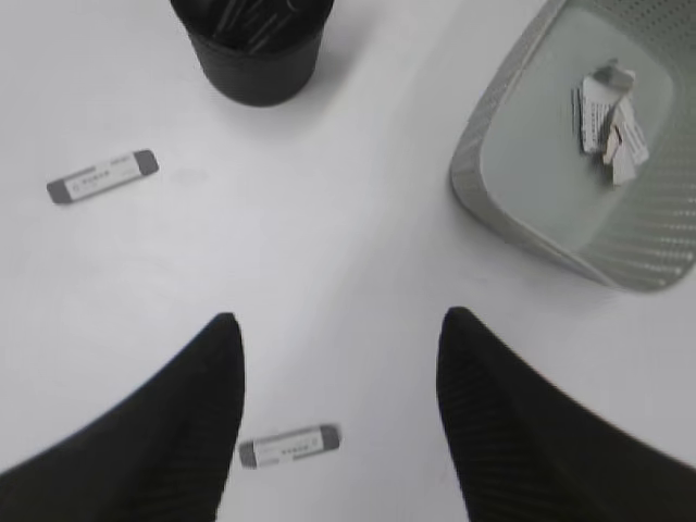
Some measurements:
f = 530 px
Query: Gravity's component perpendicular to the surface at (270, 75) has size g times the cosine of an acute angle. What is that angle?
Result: roughly 90 degrees
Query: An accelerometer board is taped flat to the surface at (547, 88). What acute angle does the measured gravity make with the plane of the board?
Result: roughly 89 degrees
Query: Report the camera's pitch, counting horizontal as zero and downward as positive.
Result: roughly 82 degrees
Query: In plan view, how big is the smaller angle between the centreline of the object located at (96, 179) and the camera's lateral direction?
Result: roughly 22 degrees
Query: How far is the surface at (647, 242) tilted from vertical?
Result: roughly 10 degrees
